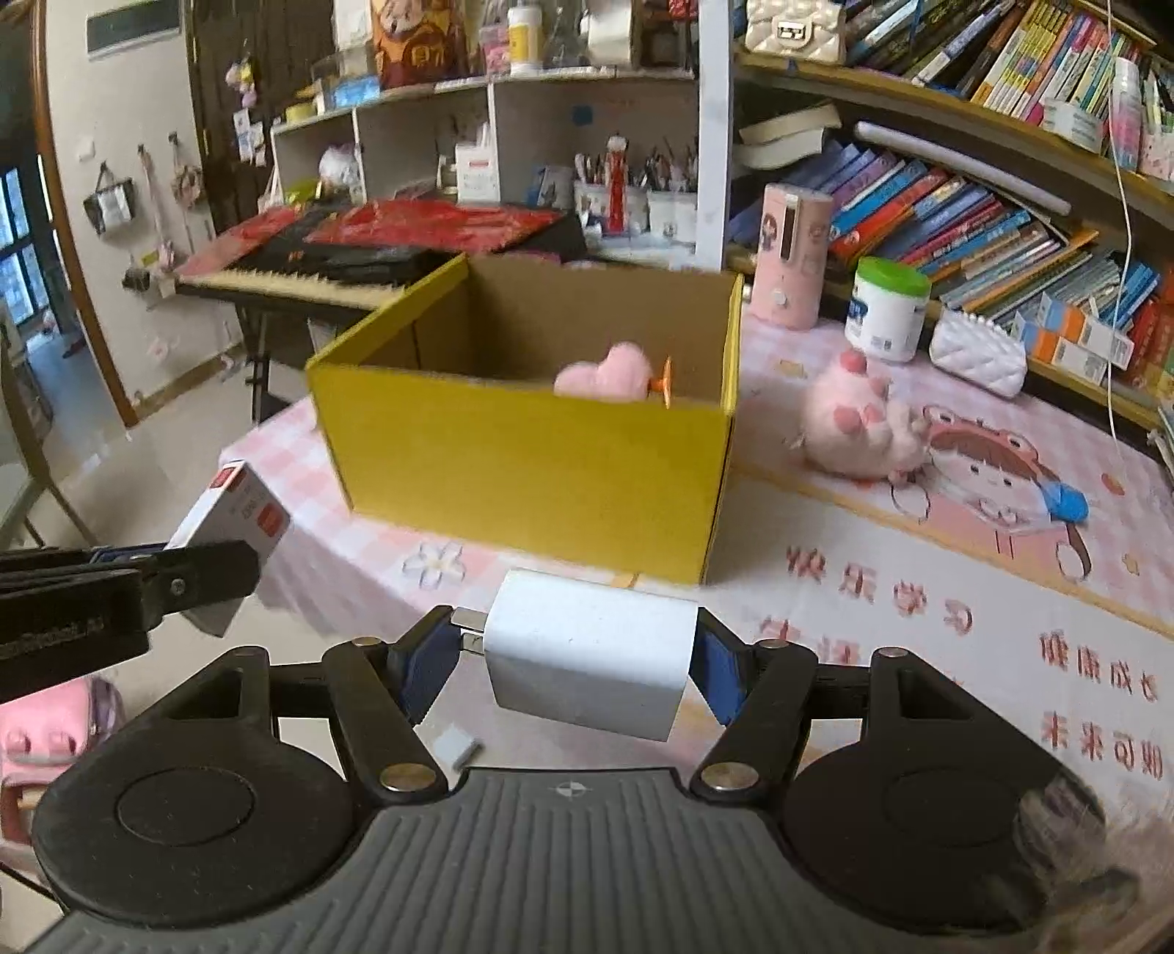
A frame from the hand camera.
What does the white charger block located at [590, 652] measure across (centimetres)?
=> 4.6 centimetres.
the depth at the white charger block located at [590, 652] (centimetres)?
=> 11.5 centimetres.
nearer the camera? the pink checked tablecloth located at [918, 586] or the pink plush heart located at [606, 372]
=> The pink checked tablecloth.
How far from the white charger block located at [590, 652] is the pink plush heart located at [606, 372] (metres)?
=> 0.314 metres.
